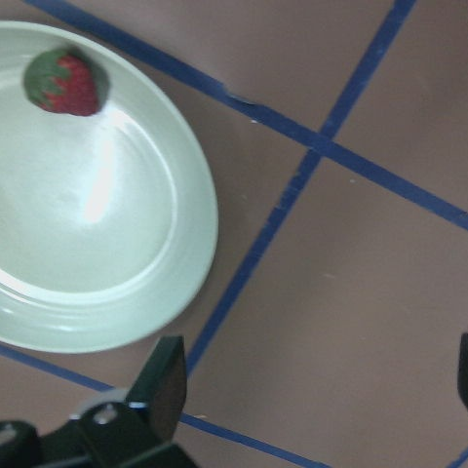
In the image, going from the strawberry at (59, 85) to the plate at (92, 210), is the direction up or down? down
To line up with the strawberry at (59, 85), does the gripper go right or left? left
Direction to move the plate at (92, 210) so it's aligned with the gripper (right/left, image frame)? right
